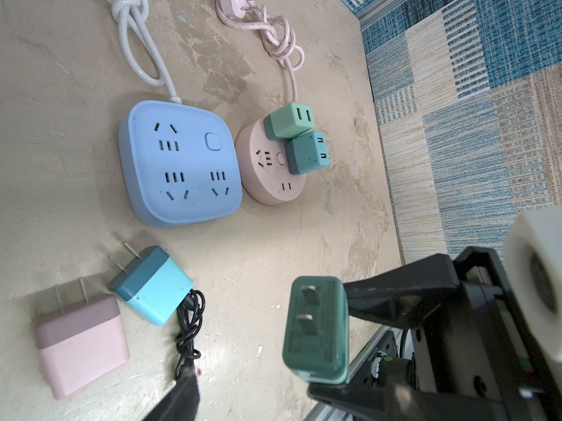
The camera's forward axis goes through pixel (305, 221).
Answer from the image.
1. Describe the pink round power strip's position with the gripper's fingertips as the reference point: three values x, y, z in millimetres, camera axes x right, y down, z forward.
(-25, -87, 201)
2. How would the fingertips need to move, in millimetres along the camera axes x right, y down, z forward, to reach the teal plug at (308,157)? Give x, y, z.
(19, -118, 211)
